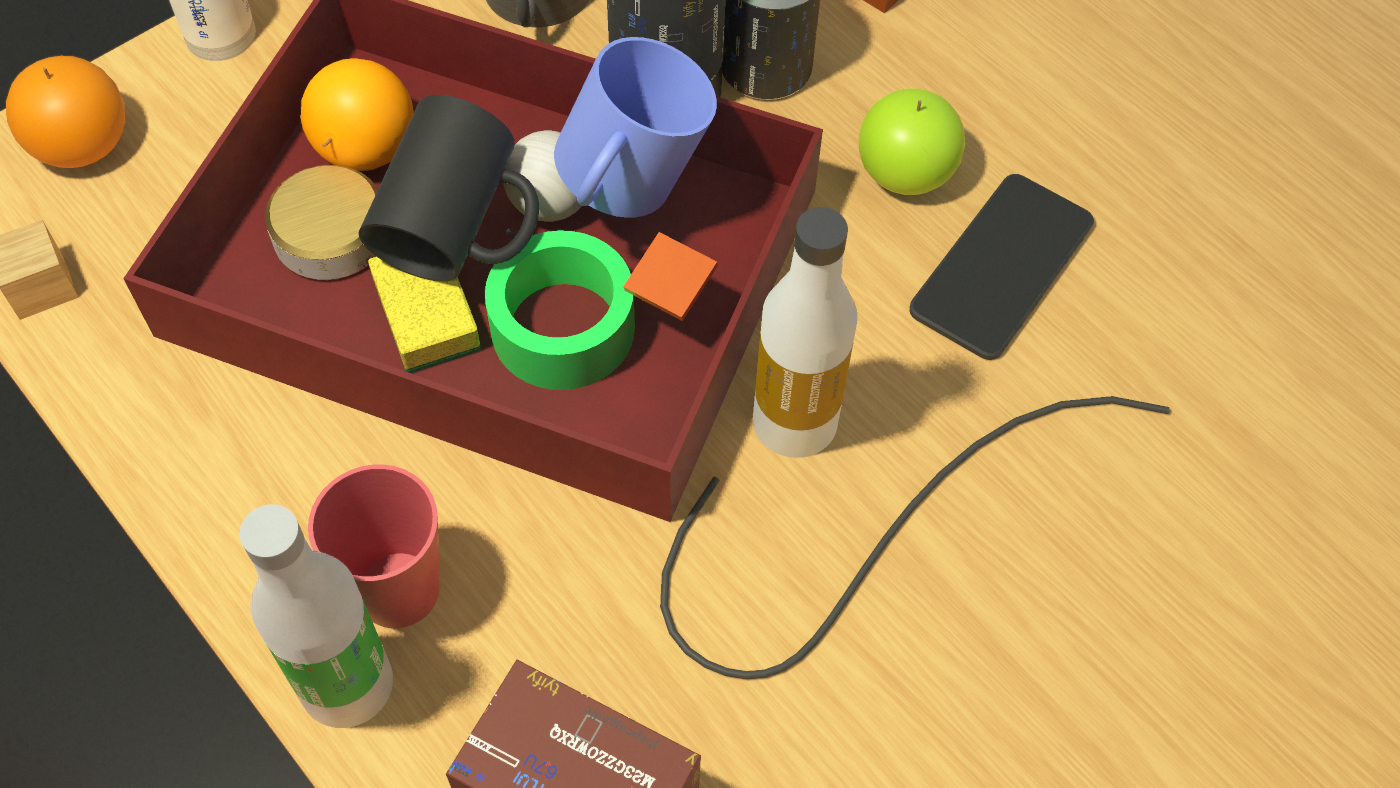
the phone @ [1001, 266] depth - 1198 mm
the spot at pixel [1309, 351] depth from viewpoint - 1175 mm
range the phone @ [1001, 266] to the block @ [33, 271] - 695 mm
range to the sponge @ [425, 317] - 1137 mm
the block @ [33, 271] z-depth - 1139 mm
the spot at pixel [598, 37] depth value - 1313 mm
